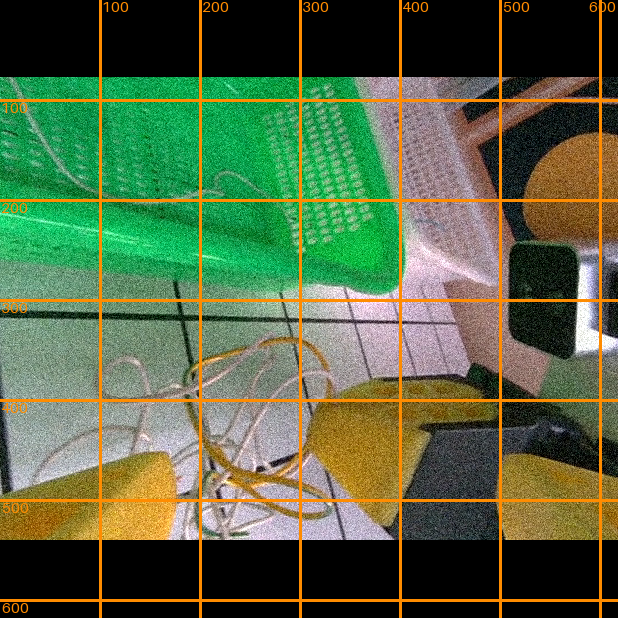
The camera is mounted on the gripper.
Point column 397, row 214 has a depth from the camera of 339 mm.
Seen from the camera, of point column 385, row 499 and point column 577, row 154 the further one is point column 577, row 154.
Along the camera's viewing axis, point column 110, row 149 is 274 mm out.
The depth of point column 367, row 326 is 453 mm.
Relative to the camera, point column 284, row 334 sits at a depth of 346 mm.
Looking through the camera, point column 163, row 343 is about 260 mm away.
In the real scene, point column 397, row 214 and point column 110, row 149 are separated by 199 mm, point to point.
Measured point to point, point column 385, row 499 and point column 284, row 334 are 218 mm apart.
